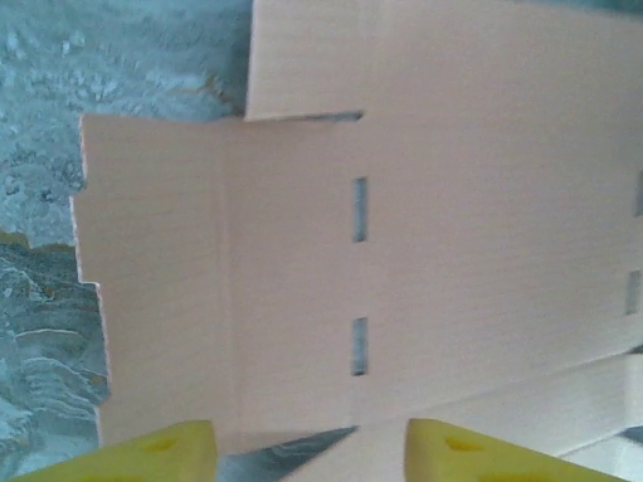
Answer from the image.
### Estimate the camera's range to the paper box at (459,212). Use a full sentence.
Looking through the camera, the paper box at (459,212) is about 177 millimetres away.

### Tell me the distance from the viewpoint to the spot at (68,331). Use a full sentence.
The camera's distance to the spot at (68,331) comes out to 123 millimetres.

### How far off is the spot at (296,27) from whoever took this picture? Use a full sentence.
The estimated depth of the spot at (296,27) from the camera is 142 millimetres.

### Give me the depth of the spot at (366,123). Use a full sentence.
The distance from the camera to the spot at (366,123) is 155 millimetres.

